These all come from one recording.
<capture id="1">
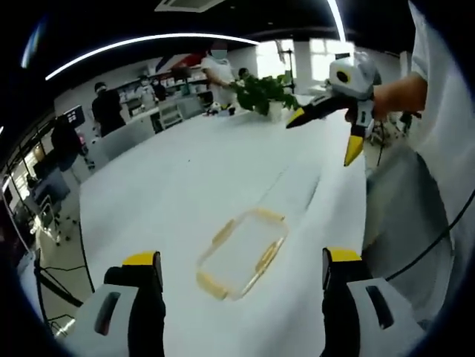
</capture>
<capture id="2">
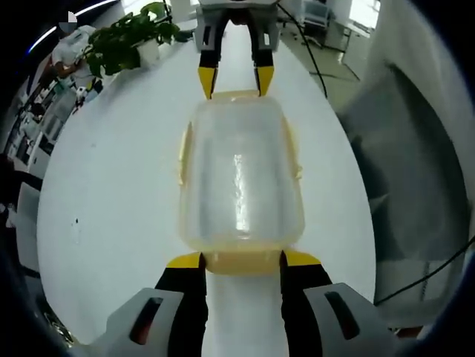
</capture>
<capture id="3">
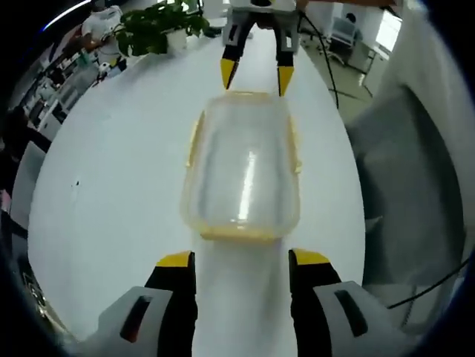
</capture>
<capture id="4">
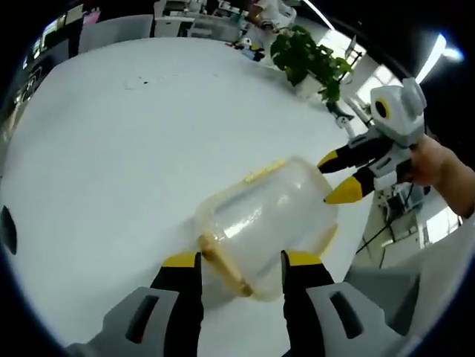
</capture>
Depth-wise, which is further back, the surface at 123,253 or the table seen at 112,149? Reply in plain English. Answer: The more distant is the table seen at 112,149.
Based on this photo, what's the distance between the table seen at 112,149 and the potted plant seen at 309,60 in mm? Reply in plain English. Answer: The distance is about 621 mm.
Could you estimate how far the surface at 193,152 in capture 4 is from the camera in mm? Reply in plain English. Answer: It's about 231 mm away.
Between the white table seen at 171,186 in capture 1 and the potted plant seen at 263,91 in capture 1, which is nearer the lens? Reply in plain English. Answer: The white table, it seems.
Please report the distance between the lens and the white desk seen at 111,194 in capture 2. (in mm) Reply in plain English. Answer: I'd estimate 221 mm.
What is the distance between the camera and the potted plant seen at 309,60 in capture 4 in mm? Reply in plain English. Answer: Roughly 401 mm from the viewpoint.
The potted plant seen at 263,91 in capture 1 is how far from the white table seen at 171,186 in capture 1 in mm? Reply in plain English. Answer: I get 651 mm.
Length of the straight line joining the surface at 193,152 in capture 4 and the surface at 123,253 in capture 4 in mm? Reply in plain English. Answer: Around 174 mm, point to point.
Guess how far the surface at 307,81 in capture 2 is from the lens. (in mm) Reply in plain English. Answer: 308 mm.
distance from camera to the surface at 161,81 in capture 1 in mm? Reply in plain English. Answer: Its depth is about 3759 mm.
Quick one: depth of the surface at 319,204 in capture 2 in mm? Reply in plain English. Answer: Depth: 200 mm.
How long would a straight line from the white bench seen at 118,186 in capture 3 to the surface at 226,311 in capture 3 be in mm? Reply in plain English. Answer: roughly 261 mm
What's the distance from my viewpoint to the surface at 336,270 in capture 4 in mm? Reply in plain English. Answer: It's about 224 mm away.
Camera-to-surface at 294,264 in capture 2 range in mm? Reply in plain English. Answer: Maybe 82 mm.
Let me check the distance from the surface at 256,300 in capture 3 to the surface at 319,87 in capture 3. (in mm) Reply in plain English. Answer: About 471 mm.
